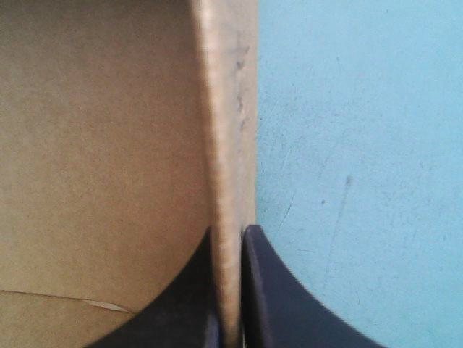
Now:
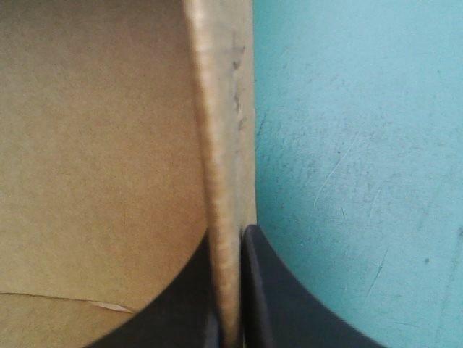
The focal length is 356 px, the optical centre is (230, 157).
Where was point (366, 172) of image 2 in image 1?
[281, 135]
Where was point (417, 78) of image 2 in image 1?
[321, 64]
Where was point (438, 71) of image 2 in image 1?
[336, 59]
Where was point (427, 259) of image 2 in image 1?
[323, 201]
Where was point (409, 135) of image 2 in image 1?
[313, 107]
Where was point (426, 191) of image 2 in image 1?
[324, 150]
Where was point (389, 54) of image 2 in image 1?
[301, 44]
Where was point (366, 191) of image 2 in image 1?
[280, 150]
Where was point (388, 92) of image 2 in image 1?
[299, 73]
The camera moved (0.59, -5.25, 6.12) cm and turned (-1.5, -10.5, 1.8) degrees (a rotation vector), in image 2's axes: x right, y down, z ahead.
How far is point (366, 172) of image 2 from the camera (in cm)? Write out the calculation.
Same point in image 1: (281, 135)
Lens distortion: small
Without the rotation = (281, 135) rotated by (1.5, 10.5, -1.8) degrees = (349, 122)
Parallax in y = 122 - 172 = -50 px
Pixels from centre = 122 - 157 = -35 px
Depth = (focal length * move down - pixels from centre * move ahead) / parallax = (356 * (-5.25) - (-35) * 6.12) / (-50) = (-1869 - (-214.2)) / (-50) = -1654.8 / (-50) = 33.1 cm
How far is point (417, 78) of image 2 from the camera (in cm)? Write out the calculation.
Same point in image 1: (321, 64)
Lens distortion: small
Without the rotation = (321, 64) rotated by (1.5, 10.5, -1.8) degrees = (392, 43)
Parallax in y = 43 - 78 = -35 px
Pixels from centre = 43 - 157 = -114 px
Depth = (focal length * move down - pixels from centre * move ahead) / parallax = (356 * (-5.25) - (-114) * 6.12) / (-35) = (-1869 - (-697.68)) / (-35) = -1171.32 / (-35) = 33.5 cm
